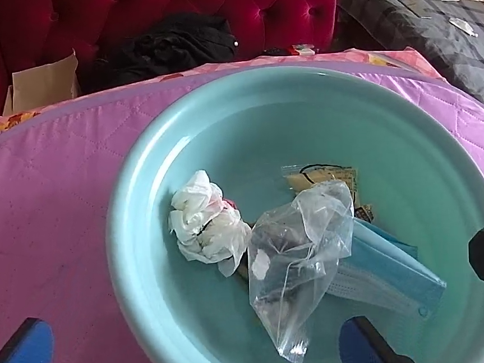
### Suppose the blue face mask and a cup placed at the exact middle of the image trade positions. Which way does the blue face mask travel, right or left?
left

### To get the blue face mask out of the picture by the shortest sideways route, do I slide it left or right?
right

